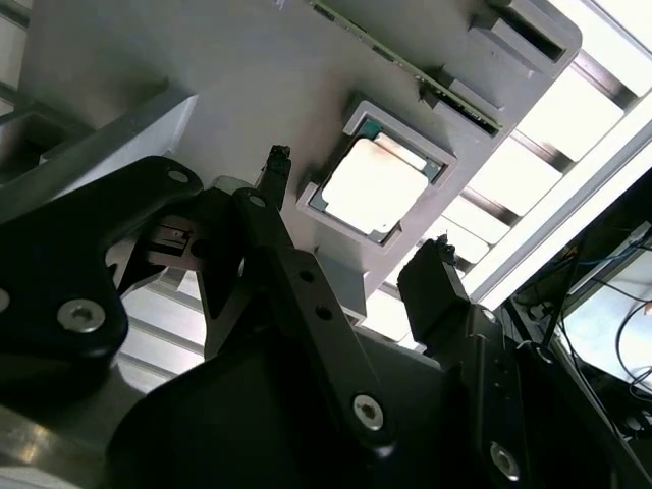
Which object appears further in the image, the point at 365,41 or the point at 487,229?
the point at 487,229

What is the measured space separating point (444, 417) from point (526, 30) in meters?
0.154

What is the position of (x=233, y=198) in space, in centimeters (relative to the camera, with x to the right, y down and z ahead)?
(-2.5, -1.2, 11.0)

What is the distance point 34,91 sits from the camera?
196mm

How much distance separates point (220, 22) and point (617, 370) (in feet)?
5.422

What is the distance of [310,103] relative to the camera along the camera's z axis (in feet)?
0.641

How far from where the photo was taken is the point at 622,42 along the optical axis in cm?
18.4

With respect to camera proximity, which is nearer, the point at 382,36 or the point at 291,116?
the point at 382,36

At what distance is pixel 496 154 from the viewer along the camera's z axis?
0.213m

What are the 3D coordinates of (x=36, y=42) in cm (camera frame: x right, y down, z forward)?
(-13.3, -9.2, 18.4)

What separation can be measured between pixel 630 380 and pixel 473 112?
1.644 metres

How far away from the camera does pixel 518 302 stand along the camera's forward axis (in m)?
1.285

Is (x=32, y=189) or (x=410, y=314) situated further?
(x=410, y=314)

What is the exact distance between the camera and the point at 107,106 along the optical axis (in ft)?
0.651

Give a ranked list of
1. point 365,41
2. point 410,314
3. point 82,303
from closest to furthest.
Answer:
point 82,303 < point 410,314 < point 365,41

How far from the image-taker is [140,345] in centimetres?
29.7

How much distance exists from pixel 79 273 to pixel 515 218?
230 mm

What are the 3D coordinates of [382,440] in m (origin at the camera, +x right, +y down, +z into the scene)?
(0.009, 0.030, 0.061)

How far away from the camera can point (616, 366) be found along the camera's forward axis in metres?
1.337

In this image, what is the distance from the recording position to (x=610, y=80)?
194 millimetres

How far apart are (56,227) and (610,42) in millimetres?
230

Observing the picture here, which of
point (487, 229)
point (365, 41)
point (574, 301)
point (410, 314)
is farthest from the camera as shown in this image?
point (574, 301)

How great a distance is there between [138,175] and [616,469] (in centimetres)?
12.0
